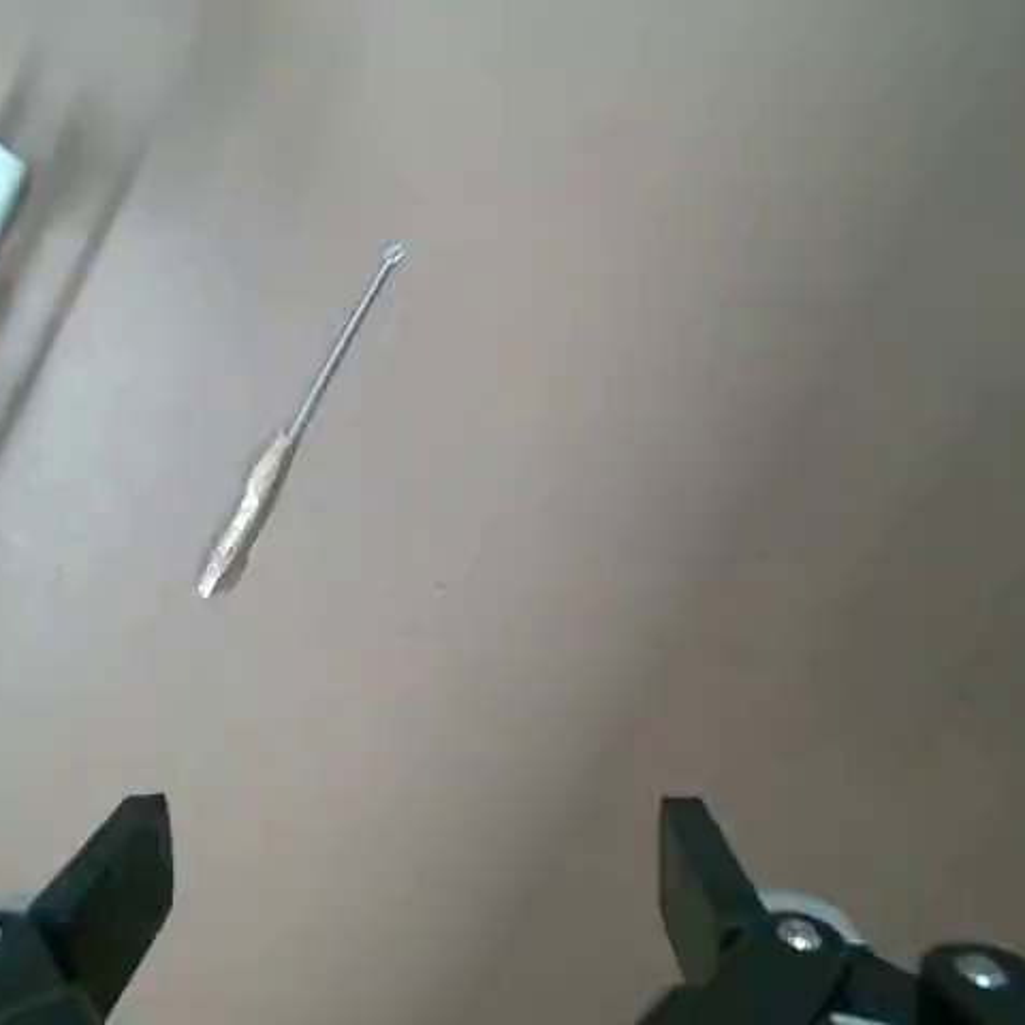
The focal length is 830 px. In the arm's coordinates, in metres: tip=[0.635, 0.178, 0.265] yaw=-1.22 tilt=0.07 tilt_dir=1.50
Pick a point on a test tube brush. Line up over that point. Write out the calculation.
Test tube brush: at (295, 438)
Going straight down, the gripper lands at: (484, 581)
Gap right in the image: about -0.093 m
Gap up in the image: about 0.071 m
Image right, in the arm's axes = (cos(yaw), sin(yaw)) = (cos(-1.22), sin(-1.22)) = (0.344, -0.939)
Image up, in the arm's axes = (-sin(yaw), cos(yaw)) = (0.939, 0.344)
Move = gap right * image right + gap up * image up = -0.093 * (0.344, -0.939) + 0.071 * (0.939, 0.344) = (0.035, 0.112) m
Goal = tip + move = (0.635, 0.178) + (0.035, 0.112) = (0.670, 0.290) m
Distance to move = sqrt(0.035^2 + 0.112^2) = 0.117 m
Lined up already (within 0.02 m)? 0.117 >= 0.02, so no
